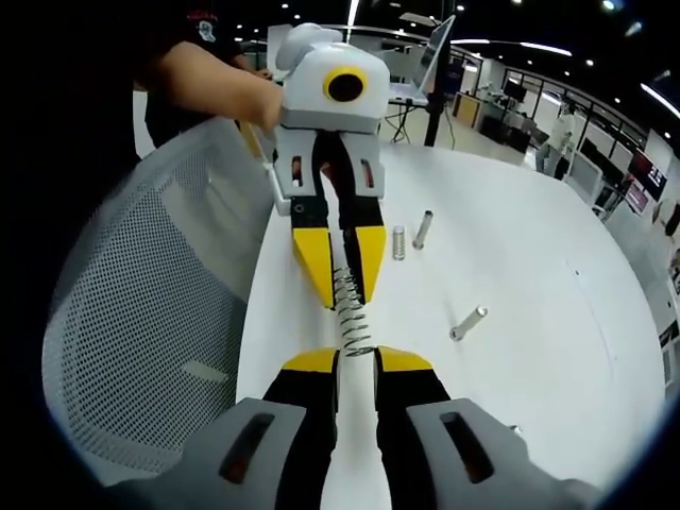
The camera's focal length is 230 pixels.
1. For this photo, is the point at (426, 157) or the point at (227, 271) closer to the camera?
point at (227, 271)
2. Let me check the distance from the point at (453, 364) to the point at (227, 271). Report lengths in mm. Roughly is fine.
274
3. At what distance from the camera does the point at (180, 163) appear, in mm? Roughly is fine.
194
